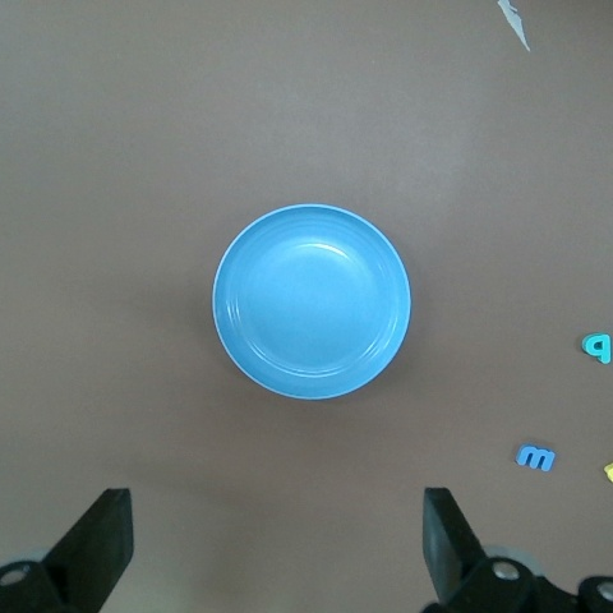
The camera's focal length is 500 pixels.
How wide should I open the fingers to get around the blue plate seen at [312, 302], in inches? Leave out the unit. 7.8
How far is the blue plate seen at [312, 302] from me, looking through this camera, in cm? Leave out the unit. 51.0
